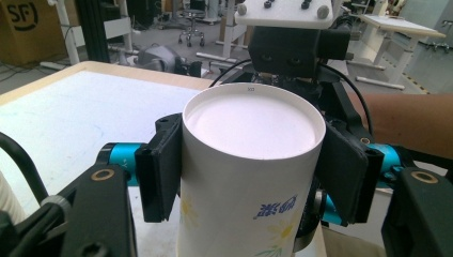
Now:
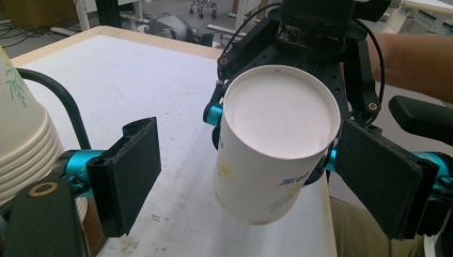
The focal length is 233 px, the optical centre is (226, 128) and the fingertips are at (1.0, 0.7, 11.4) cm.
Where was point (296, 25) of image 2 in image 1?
[267, 70]
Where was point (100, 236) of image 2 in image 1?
out of view
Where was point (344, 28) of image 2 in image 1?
[316, 71]
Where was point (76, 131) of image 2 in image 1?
[32, 188]
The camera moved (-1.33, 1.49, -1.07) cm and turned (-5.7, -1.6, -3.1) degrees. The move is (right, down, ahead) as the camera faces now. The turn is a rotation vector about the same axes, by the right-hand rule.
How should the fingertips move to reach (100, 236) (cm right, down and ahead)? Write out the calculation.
Match in image 1: out of view, so can't triangulate
Depth by eye ≈ 19.1 cm
Right of the camera = (x - centre x) · depth / focal length = (100 - 226) · 19.1 / 233 = -10.3 cm
Down from the camera = (y - centre y) · depth / focal length = (236 - 128) · 19.1 / 233 = 8.9 cm
From the fingertips = (right, down, depth) - fingertips = (-10.3, 8.9, 19.1) - (1.0, 0.7, 11.4) = (-11.3, 8.2, 7.7) cm
Between the fingers? no
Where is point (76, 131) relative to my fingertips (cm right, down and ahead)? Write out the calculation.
Match in image 1: (32, 188)
Lens distortion: small
Without the rotation = (32, 188) rotated by (5.7, 1.6, 3.1) degrees = (44, 153)
Disparity in x = 44 - 76 = -32 px
Pixels from centre = 44 - 226 = -182 px
Depth = (focal length · move right - pixels from centre · move ahead) / disparity = (233 · (-1.33) - (-182) · (-1.07)) / (-32) = (-309.89 - 194.74) / (-32) = -504.63 / (-32) = 15.8 cm
Right of the camera = (x - centre x) · depth / focal length = (76 - 226) · 15.8 / 233 = -10.2 cm
Down from the camera = (y - centre y) · depth / focal length = (131 - 128) · 15.8 / 233 = 0.2 cm
From the fingertips = (right, down, depth) - fingertips = (-10.2, 0.2, 15.8) - (1.0, 0.7, 11.4) = (-11.2, -0.5, 4.4) cm
Between the fingers? no
